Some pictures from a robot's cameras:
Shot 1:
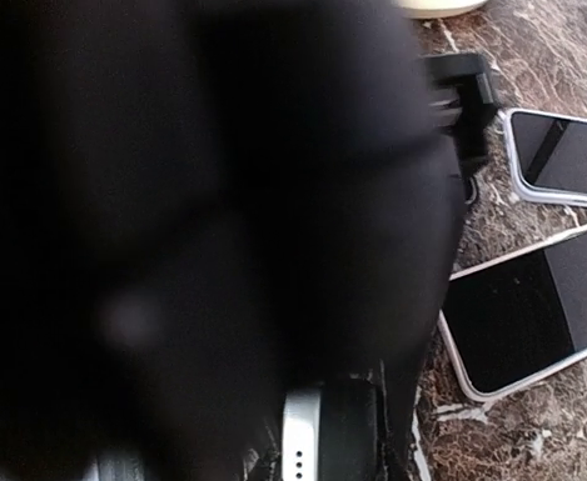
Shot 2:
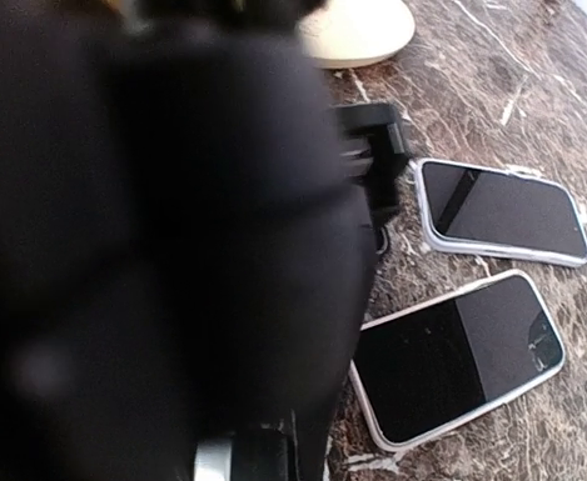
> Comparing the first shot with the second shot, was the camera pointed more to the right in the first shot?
No
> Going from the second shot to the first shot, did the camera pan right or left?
Left
